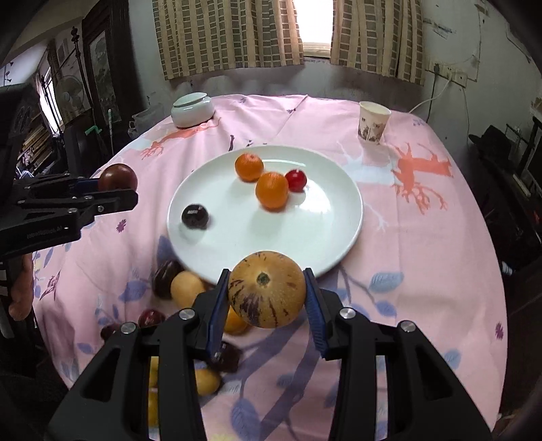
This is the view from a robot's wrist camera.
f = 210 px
**Question:** Camera-to-small red fruit located at column 295, row 180 range, in millimeters? Answer in a sentence.
**Answer:** The small red fruit located at column 295, row 180 has a depth from the camera of 285 mm.

**Question:** What's the depth of the paper cup located at column 372, row 122 in this frame, in millimeters? Answer in a sentence.
**Answer:** The scene depth at the paper cup located at column 372, row 122 is 351 mm.

**Question:** The lidded pale ceramic jar located at column 192, row 110 — depth, in millimeters? Answer in a sentence.
**Answer:** The lidded pale ceramic jar located at column 192, row 110 is at a depth of 509 mm.

**Question:** please estimate depth for the tan striped melon located at column 267, row 293
(Unit: millimeters) Answer in a sentence.
**Answer:** From where the picture was taken, the tan striped melon located at column 267, row 293 is about 92 mm away.

